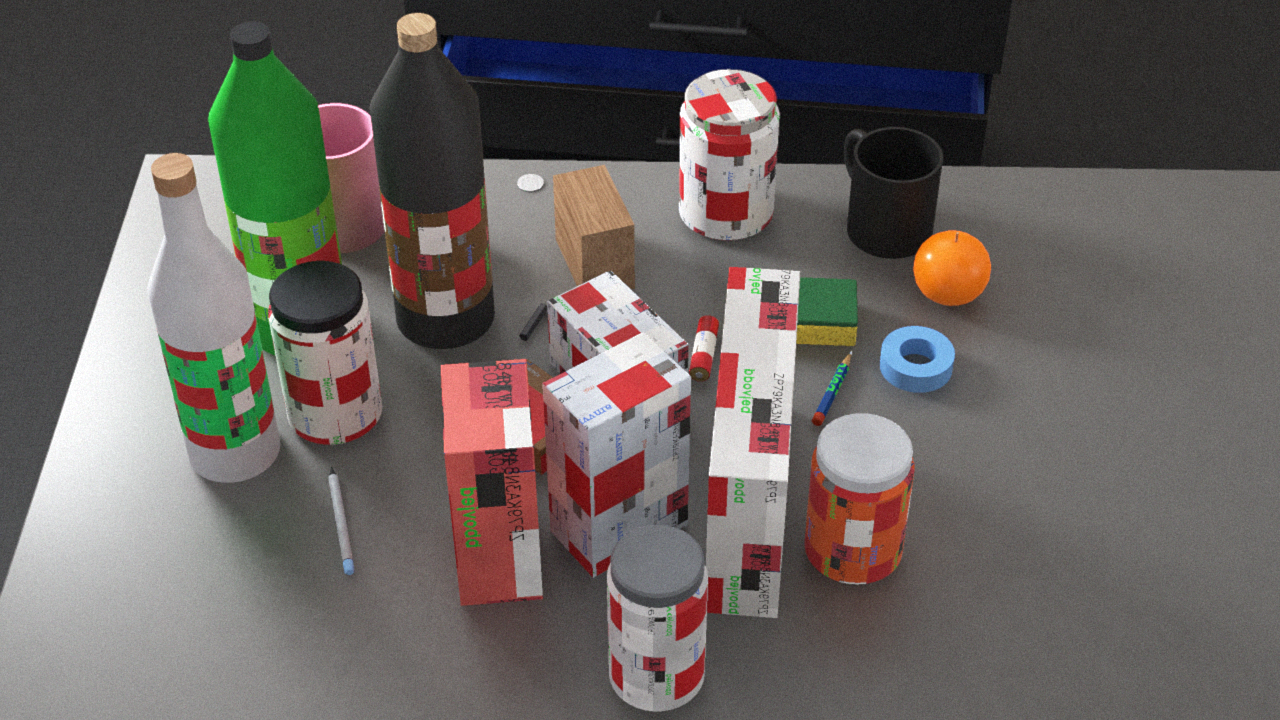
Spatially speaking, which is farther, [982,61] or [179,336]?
[982,61]

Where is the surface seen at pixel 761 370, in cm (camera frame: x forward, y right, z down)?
(145.2, 9.1, 0.8)

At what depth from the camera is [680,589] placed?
52.40 inches

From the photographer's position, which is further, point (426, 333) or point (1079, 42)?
point (1079, 42)

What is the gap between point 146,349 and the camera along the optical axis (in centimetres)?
169.6

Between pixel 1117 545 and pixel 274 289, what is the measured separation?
699 mm

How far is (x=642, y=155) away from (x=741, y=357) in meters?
1.26

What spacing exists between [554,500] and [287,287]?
273mm

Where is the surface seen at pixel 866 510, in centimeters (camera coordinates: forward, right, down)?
(143.9, 16.8, 11.2)

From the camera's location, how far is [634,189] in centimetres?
184.9

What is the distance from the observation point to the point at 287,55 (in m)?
3.08

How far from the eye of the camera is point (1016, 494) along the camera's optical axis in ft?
5.16

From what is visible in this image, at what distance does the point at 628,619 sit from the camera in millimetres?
1350

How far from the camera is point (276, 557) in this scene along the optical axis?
1.53 m

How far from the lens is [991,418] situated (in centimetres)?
163.4

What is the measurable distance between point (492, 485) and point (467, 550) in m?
0.07

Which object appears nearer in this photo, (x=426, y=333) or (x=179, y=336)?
(x=179, y=336)
